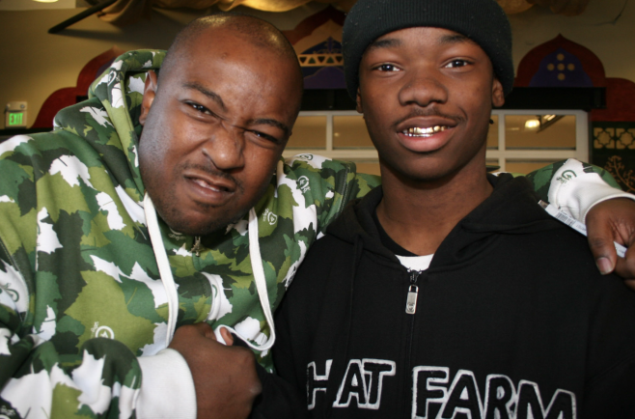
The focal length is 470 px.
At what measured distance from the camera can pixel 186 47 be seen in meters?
1.18

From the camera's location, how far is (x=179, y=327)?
1045mm

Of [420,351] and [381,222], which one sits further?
[381,222]

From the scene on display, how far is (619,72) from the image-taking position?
17.6 ft

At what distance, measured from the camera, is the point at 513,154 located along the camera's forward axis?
5.65 metres

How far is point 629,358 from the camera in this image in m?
0.96

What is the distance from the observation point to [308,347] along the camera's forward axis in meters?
1.28

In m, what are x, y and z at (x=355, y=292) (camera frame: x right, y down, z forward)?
(0.10, 0.22, 1.24)

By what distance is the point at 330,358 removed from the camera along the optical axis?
1193 mm

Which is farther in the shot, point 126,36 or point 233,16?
point 126,36

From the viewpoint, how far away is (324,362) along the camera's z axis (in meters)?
1.19

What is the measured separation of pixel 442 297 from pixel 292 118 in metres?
0.59

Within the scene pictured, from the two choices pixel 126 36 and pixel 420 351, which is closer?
pixel 420 351

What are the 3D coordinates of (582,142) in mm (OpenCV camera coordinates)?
(3013, -767, 5473)

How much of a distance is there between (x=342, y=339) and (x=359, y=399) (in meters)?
0.14

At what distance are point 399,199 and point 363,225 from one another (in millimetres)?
125

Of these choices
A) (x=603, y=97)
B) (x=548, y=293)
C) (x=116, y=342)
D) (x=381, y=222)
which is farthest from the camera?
(x=603, y=97)

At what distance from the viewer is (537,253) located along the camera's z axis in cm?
114

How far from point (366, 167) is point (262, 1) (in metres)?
2.39

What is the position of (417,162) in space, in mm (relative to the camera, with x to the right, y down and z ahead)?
(250, -118, 1189)

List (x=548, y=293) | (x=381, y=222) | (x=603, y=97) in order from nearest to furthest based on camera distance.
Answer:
(x=548, y=293), (x=381, y=222), (x=603, y=97)

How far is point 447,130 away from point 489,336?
0.49 m

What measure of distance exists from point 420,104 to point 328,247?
497 mm
